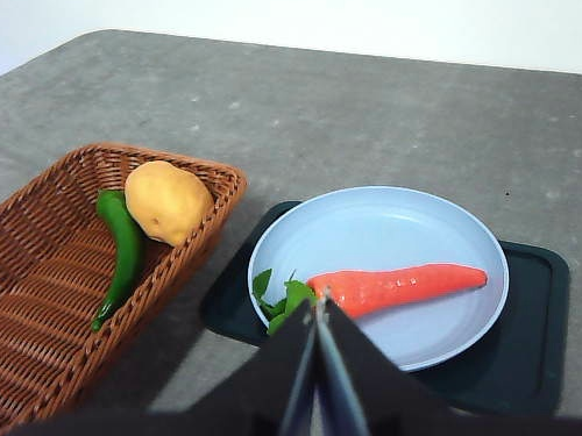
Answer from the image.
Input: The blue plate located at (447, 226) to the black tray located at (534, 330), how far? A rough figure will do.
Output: 0.11 m
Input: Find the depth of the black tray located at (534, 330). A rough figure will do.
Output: 0.37 m
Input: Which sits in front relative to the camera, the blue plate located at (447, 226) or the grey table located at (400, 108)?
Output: The blue plate
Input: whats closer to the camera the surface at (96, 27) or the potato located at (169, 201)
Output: The potato located at (169, 201)
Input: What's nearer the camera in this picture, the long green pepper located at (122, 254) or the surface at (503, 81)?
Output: The long green pepper located at (122, 254)
